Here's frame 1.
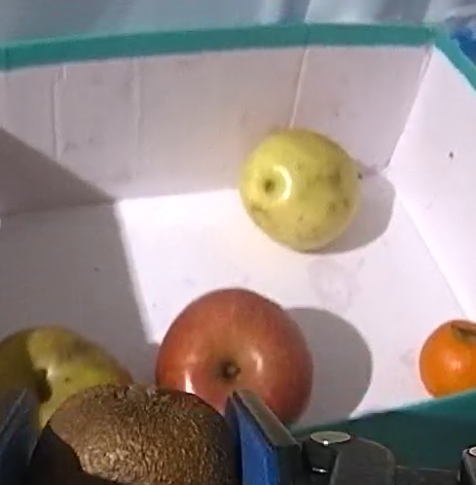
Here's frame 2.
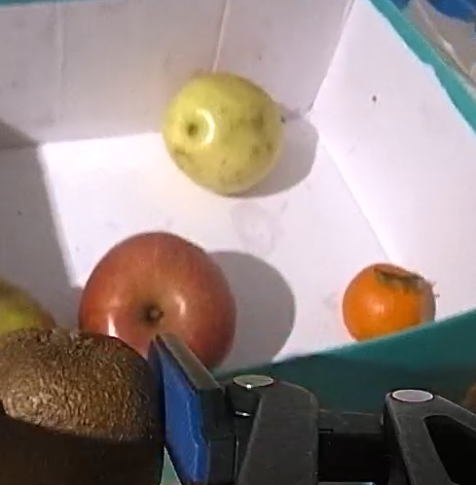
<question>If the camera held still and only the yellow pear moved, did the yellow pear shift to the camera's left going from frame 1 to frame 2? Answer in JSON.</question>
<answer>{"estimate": "yes"}</answer>
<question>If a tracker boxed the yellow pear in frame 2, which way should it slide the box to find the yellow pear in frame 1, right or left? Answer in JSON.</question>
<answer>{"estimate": "right"}</answer>
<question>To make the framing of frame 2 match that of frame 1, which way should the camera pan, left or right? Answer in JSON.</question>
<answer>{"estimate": "left"}</answer>
